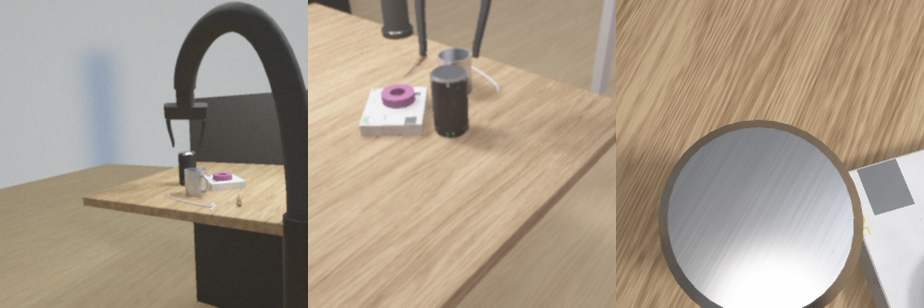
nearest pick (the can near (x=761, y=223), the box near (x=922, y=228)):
the can
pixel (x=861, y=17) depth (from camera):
28 cm
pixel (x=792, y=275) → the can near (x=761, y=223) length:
2 cm
